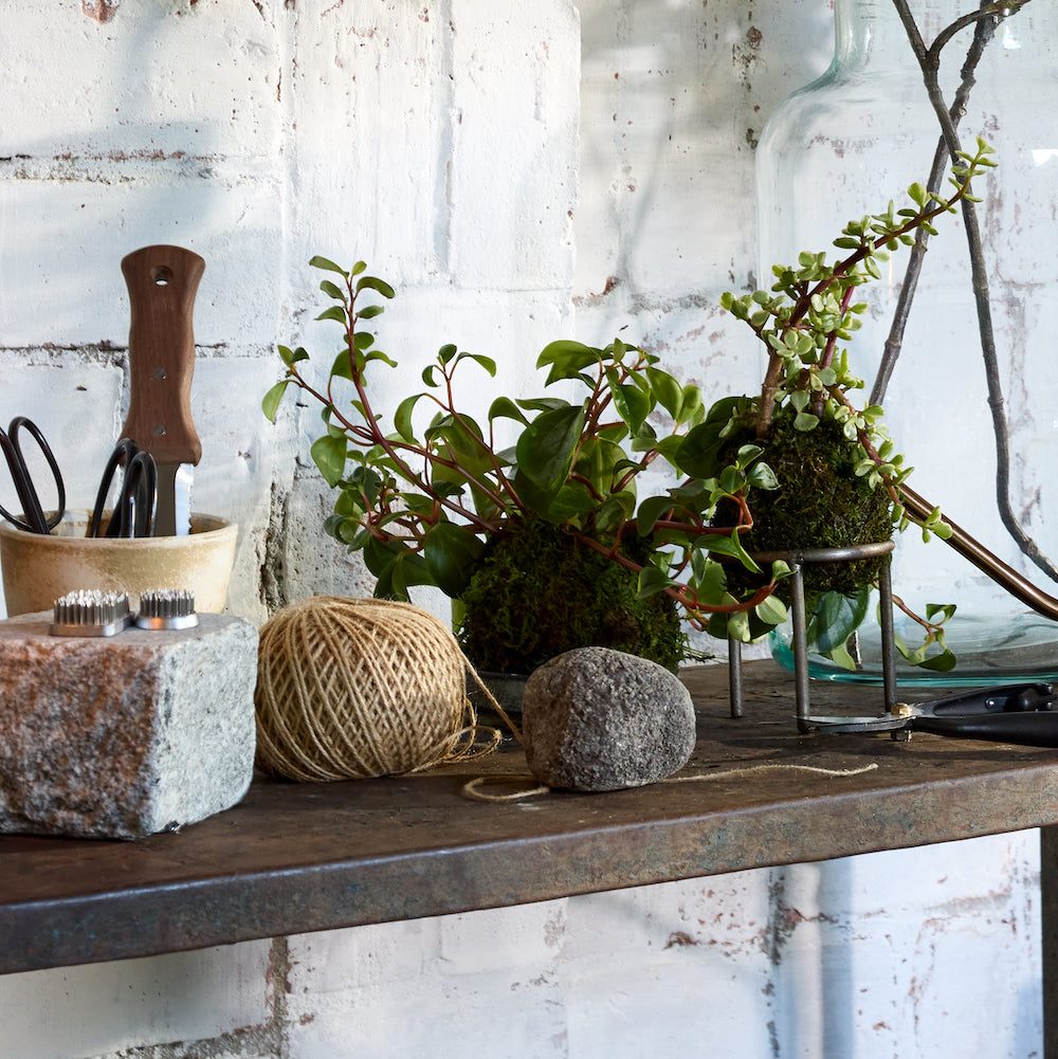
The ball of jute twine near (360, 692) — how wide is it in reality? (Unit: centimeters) 12.6 cm
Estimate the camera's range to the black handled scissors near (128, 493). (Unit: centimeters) 99.6 cm
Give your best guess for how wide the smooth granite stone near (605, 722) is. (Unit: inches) 3.4 in
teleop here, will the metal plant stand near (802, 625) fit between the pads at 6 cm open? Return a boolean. false
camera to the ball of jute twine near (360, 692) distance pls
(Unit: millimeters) 969 mm
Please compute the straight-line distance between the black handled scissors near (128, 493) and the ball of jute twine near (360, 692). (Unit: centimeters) 16.2 cm
